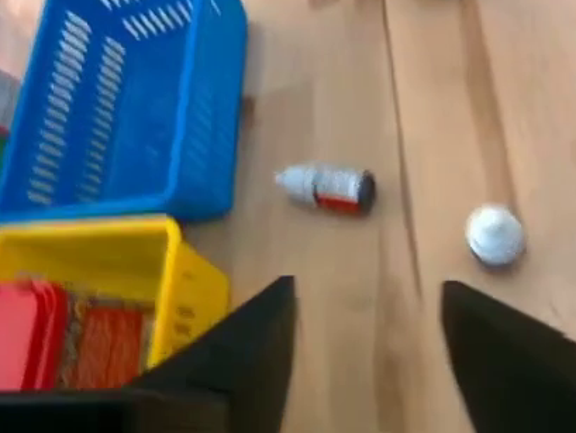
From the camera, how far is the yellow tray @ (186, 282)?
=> 18.9 centimeters
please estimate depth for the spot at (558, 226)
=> 16.6 centimeters
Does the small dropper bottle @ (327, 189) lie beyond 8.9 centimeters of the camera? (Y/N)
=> Y
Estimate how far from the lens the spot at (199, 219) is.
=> 23.5 centimeters
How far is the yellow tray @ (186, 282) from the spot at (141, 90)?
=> 15.7 centimeters
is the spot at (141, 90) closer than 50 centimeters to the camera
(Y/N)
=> Y
